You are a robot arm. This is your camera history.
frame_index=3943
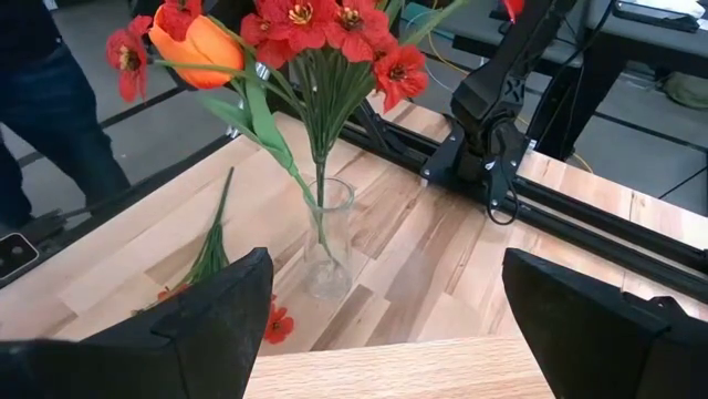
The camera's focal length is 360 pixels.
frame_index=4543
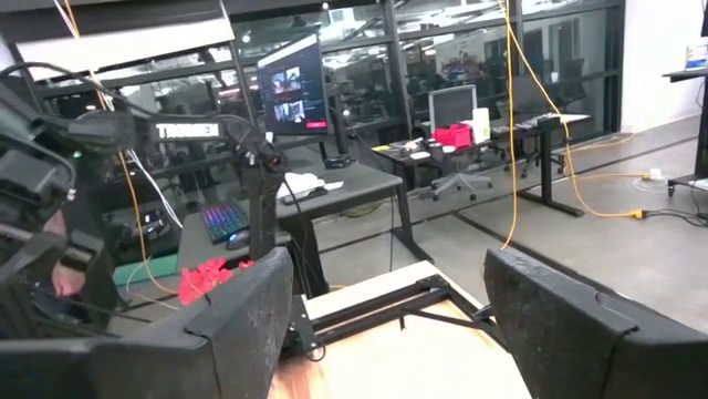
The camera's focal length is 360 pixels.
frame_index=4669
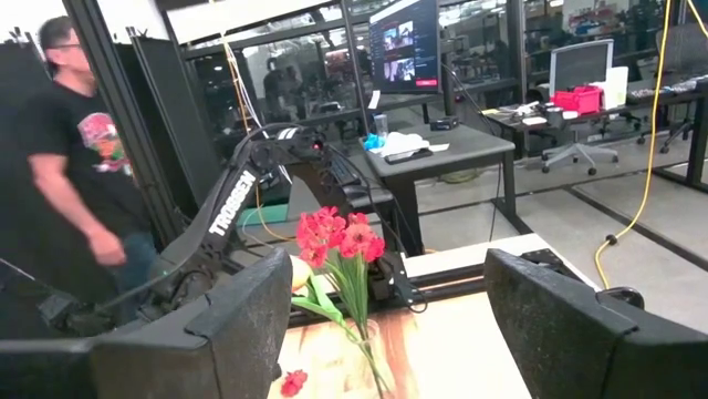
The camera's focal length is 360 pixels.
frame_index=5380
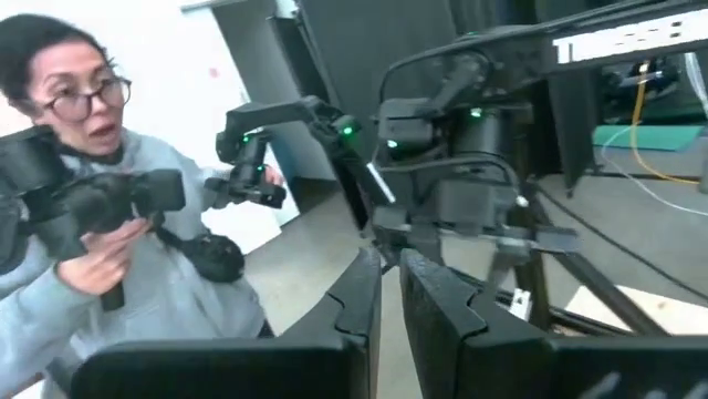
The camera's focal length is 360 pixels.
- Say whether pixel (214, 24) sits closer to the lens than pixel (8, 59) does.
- No.
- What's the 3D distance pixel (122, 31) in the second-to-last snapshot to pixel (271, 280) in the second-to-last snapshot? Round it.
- Around 3.36 metres.
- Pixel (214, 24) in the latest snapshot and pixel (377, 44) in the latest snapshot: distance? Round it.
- Around 1.94 metres.
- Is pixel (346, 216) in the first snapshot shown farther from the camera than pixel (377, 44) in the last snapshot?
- No.
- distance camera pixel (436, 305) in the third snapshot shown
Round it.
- Around 0.72 metres.
